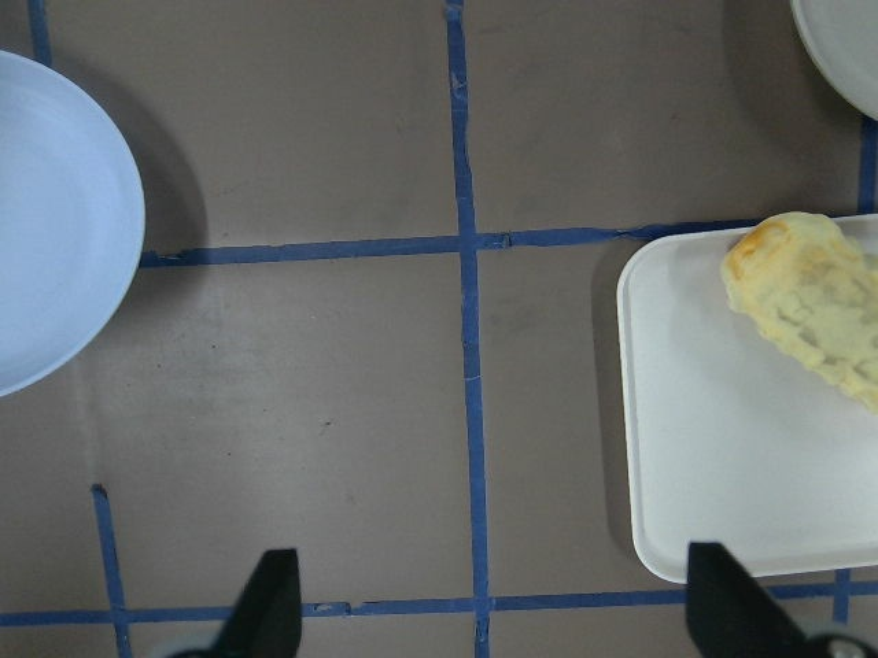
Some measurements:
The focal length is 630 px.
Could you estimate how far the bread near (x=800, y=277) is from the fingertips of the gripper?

My estimate: 10.5in.

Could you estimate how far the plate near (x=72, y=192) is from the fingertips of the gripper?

My estimate: 14.1in.

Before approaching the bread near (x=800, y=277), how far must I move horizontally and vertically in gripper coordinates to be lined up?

Shift 7.0in right and 2.7in up.

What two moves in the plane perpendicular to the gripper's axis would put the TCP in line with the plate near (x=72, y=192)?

Shift 9.4in left and 4.7in up.

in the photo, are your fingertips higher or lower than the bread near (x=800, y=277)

In the photo, the fingertips appear lower than the bread near (x=800, y=277).

